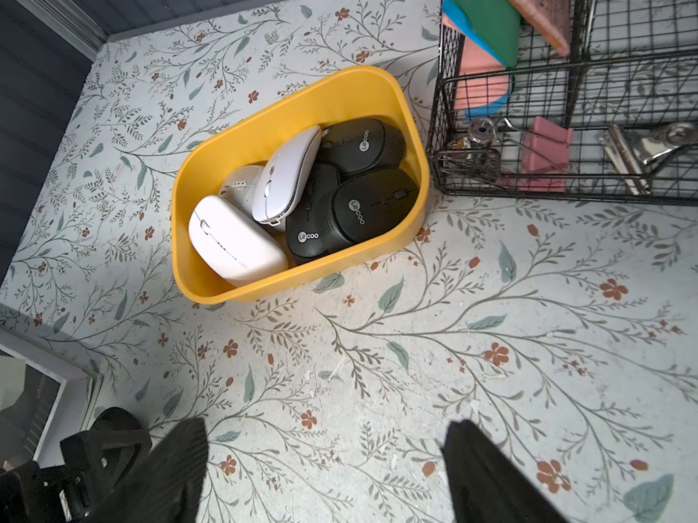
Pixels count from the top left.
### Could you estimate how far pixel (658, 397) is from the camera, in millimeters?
About 244mm

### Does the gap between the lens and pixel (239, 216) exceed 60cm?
No

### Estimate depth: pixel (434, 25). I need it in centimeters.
About 37cm

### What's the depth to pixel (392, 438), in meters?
About 0.29m

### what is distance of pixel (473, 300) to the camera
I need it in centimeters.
About 29cm

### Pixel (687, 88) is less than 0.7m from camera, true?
Yes

